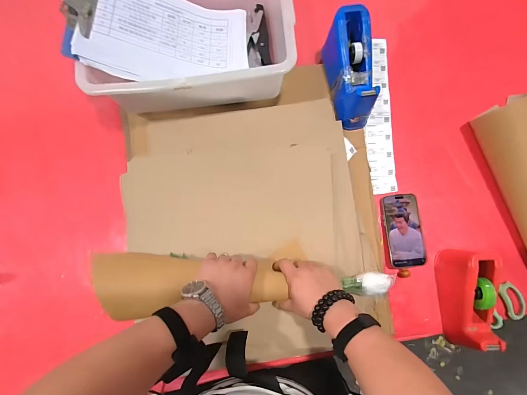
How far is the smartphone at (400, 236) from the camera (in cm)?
62.5
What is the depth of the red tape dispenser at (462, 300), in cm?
58.0
